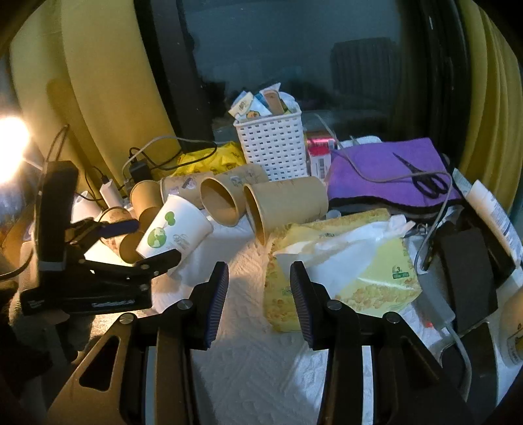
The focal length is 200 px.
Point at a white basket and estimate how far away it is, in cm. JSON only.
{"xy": [271, 141], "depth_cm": 28.5}
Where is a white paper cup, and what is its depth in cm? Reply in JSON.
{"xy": [178, 228], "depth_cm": 21.4}
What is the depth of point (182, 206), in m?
0.222
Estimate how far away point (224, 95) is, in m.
0.376
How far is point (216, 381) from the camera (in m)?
0.124
